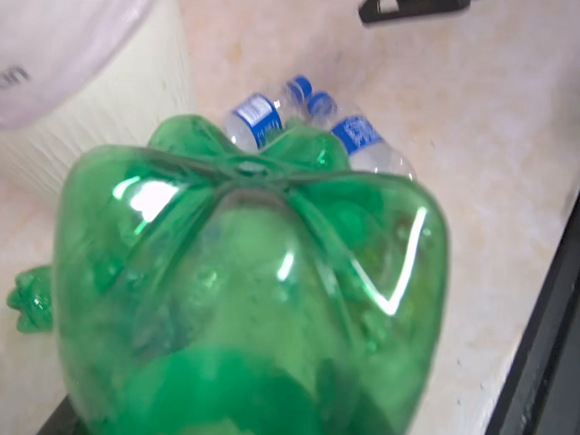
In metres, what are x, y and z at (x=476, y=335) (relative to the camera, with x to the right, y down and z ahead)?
(0.149, 0.089, 0.366)

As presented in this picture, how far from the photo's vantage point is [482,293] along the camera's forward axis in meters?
0.382

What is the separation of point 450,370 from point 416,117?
262 mm

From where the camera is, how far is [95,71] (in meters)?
0.230

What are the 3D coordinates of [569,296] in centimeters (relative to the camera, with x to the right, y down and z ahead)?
(22.7, 5.9, 38.3)

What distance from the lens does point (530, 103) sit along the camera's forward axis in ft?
1.590

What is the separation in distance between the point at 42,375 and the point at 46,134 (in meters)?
0.229

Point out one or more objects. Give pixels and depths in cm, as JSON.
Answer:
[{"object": "bin", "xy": [110, 90], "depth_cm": 25.3}]

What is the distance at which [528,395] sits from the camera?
346mm

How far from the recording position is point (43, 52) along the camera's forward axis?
7.83 inches

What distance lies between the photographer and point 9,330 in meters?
0.354

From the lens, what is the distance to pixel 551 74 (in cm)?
50.6

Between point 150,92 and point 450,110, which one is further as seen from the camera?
point 450,110

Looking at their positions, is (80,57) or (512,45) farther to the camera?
(512,45)

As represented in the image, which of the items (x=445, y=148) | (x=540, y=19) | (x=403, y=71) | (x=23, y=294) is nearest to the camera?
(x=23, y=294)

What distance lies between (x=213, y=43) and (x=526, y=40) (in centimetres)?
42.0

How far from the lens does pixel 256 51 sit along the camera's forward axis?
54.7 cm

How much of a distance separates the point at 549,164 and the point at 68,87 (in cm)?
46.6
